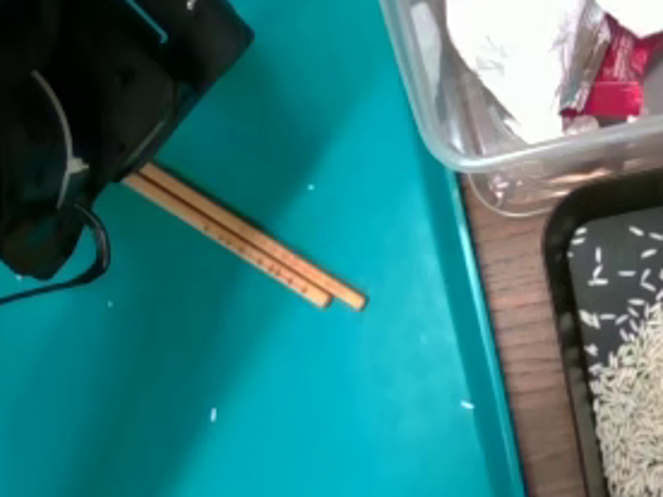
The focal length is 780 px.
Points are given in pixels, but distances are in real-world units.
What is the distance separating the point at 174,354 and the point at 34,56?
0.635ft

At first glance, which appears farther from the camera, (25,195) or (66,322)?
(66,322)

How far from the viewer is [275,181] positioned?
1.272 ft

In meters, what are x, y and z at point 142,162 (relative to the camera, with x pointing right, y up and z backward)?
(-0.065, 0.030, -0.278)

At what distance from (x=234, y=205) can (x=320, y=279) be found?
5.9 cm

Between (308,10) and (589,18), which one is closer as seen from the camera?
(589,18)

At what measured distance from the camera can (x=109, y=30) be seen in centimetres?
25.7

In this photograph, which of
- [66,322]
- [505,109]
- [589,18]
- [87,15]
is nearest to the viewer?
[87,15]

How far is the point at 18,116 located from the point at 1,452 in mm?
265

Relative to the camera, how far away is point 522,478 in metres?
0.340

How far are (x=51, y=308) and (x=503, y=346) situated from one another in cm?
23.7

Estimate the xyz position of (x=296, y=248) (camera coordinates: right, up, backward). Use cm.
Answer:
(-1.6, 0.0, -38.2)

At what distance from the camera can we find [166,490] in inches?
15.39

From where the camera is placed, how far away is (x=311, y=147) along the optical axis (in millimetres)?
384

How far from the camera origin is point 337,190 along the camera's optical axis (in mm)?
378

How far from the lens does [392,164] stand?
14.62 inches

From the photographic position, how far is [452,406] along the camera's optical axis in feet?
1.157

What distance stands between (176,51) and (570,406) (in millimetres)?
219

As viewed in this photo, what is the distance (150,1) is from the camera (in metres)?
0.268

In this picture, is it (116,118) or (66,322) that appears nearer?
(116,118)

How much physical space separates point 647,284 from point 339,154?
15.3 centimetres

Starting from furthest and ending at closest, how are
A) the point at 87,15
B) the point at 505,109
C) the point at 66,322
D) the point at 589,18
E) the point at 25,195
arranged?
the point at 66,322 → the point at 505,109 → the point at 589,18 → the point at 87,15 → the point at 25,195

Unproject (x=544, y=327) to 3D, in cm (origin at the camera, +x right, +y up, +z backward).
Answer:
(9.6, -3.6, -34.5)
